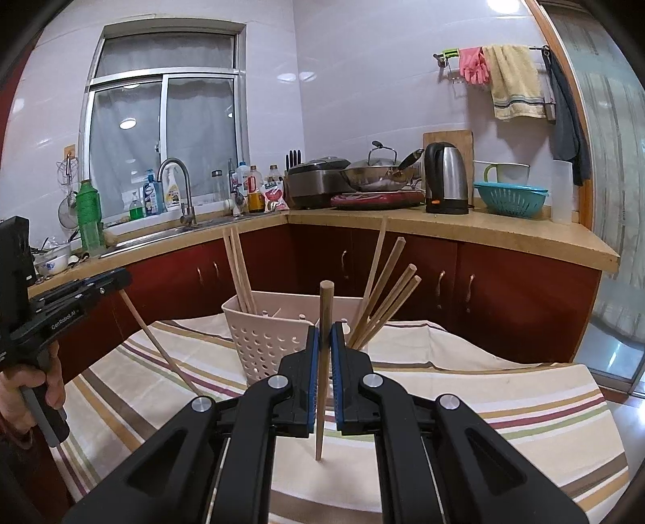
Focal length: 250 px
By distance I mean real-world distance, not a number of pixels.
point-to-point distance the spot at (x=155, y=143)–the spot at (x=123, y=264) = 38 inches.
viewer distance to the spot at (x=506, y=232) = 16 inches.
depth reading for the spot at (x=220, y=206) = 52 inches.
